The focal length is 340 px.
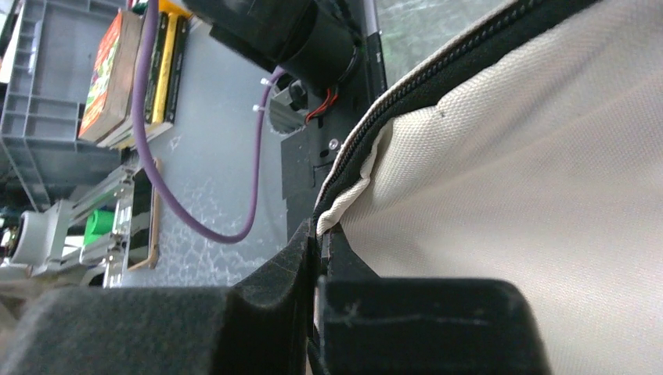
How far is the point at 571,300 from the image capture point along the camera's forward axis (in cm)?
14.9

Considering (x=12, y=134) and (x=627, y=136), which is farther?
(x=12, y=134)

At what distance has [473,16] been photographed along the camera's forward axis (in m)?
0.25

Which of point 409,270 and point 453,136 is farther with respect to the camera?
point 409,270

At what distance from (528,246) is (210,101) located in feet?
1.48

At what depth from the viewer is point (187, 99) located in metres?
0.54

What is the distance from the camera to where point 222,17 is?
0.710ft

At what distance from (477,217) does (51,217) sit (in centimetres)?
84.4

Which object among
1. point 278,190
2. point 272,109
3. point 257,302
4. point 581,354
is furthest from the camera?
point 272,109

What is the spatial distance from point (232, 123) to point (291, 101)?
0.11 meters

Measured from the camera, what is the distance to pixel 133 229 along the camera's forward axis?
21.00 inches

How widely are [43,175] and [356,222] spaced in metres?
0.76

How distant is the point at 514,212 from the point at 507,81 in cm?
8.0

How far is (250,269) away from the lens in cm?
34.3

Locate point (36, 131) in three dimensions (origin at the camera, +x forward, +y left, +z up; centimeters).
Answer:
(56.9, 49.3, 9.3)

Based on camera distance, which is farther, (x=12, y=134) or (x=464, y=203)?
(x=12, y=134)

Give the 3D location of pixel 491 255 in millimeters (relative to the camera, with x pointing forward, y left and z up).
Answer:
(158, -75, -32)

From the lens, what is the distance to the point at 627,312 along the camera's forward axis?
0.462 feet

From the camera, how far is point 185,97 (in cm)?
54.6

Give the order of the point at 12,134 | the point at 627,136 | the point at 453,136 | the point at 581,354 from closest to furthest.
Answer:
the point at 453,136
the point at 627,136
the point at 581,354
the point at 12,134

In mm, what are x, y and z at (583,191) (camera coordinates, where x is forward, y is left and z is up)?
(139, -105, -1)

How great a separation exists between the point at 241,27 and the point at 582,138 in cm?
20.1

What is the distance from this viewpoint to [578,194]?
0.460 feet
